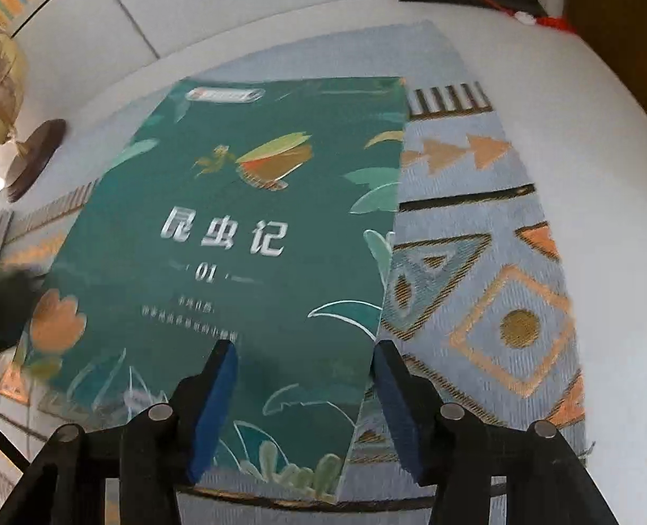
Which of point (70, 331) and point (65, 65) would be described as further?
point (65, 65)

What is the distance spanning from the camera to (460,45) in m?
0.197

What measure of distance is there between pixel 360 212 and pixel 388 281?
0.115 ft

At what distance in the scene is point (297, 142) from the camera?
6.84 inches

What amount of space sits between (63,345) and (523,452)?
0.714ft

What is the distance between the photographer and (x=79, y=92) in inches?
12.78

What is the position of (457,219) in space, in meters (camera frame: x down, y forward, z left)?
(-0.020, 0.142, -0.062)

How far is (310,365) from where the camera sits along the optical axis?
124 millimetres

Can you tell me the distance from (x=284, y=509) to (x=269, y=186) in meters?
0.152

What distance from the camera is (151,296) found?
0.145 meters

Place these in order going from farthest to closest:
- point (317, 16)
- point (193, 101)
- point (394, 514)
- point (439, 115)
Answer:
point (317, 16) → point (193, 101) → point (439, 115) → point (394, 514)

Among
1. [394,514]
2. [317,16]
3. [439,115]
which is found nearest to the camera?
[394,514]

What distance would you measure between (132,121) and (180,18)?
0.152 m

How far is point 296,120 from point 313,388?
149 millimetres

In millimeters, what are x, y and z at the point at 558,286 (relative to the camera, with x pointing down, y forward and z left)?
(10, 118, -105)

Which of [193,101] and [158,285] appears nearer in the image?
[158,285]

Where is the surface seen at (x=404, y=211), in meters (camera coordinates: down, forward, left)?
(-0.024, 0.149, -0.038)

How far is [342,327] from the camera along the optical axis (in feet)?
0.421

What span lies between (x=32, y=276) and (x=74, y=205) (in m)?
0.077

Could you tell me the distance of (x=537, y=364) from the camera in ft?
0.355

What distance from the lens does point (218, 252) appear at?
15.1cm

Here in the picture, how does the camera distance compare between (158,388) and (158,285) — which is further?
(158,285)

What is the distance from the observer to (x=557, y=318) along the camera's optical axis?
113 mm
